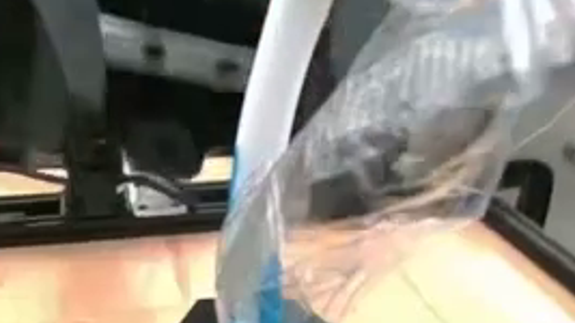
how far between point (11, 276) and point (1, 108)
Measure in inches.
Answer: 16.2 inches
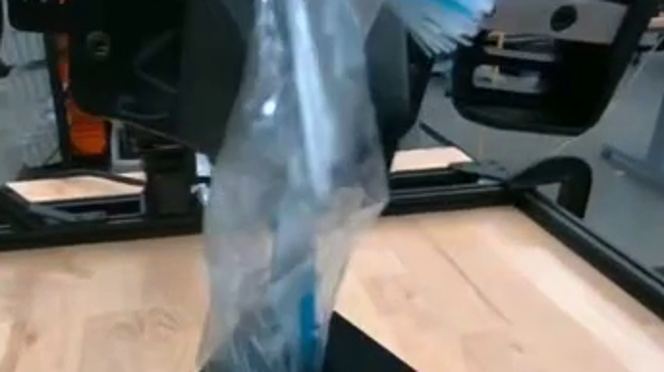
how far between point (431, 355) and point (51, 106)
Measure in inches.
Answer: 100.4 inches
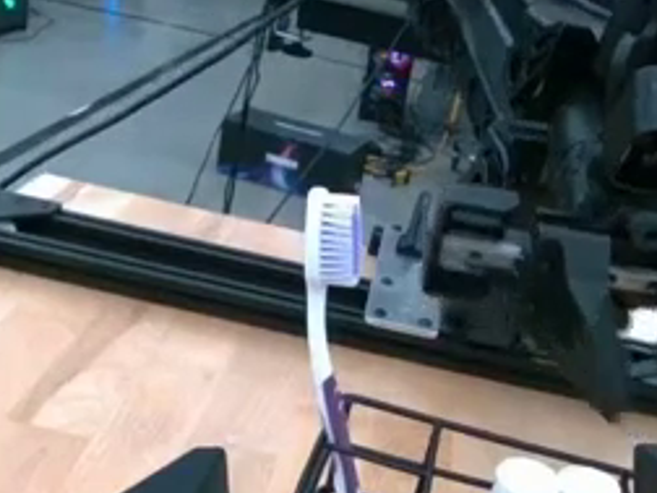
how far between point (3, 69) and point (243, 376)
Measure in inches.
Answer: 161.7 inches
